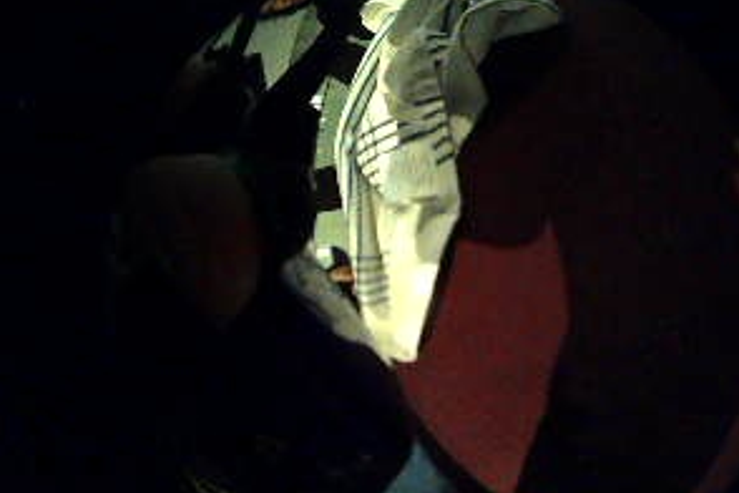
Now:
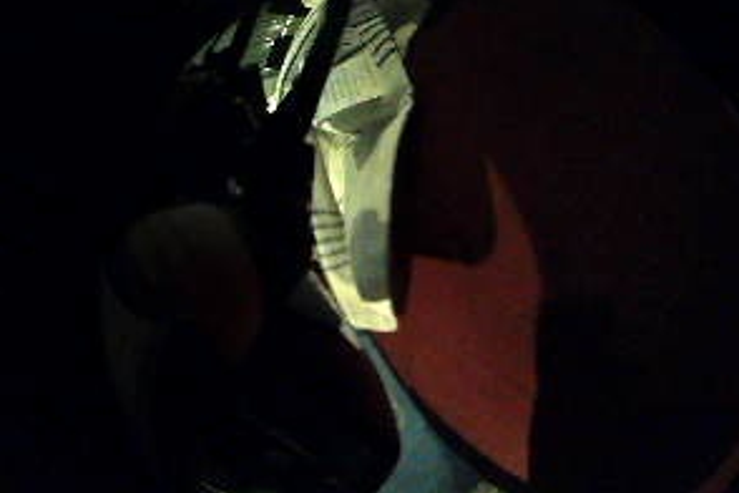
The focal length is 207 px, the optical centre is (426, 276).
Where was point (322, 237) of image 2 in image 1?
[365, 279]
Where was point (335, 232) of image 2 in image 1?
[375, 274]
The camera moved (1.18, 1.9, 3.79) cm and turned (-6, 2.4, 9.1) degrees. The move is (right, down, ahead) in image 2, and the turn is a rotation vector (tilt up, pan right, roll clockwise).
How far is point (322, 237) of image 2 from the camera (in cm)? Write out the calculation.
Same point in image 1: (365, 279)
Lens distortion: too large to triangulate
Estimated depth ~ 12.8 cm
